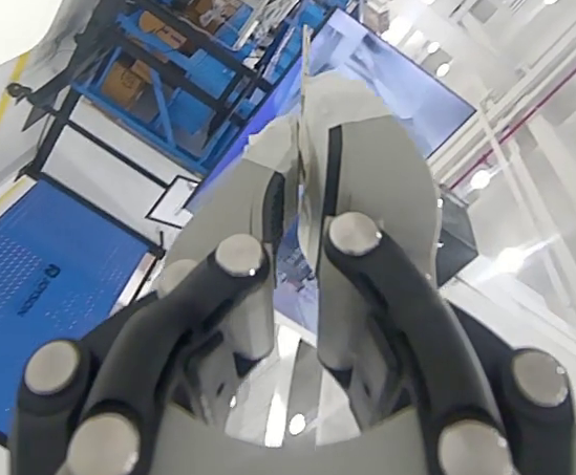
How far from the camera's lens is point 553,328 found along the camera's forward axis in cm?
356.6

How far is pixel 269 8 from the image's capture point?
259.0 cm

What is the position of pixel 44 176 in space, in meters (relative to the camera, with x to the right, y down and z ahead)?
(-1.714, -0.415, 3.571)

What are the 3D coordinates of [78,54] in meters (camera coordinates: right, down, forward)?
(-1.050, -0.914, 2.416)

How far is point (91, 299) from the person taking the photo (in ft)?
10.905

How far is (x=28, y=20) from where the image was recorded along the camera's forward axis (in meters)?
0.502

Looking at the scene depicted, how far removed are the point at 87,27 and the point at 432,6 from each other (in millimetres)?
4007

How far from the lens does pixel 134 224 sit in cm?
365.5

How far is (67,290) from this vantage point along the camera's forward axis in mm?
3241

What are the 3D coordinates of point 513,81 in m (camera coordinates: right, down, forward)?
(2.437, -1.615, 5.131)

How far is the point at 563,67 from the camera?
462.9 cm

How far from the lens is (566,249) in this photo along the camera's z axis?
165.64 inches

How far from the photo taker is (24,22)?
1.633 ft
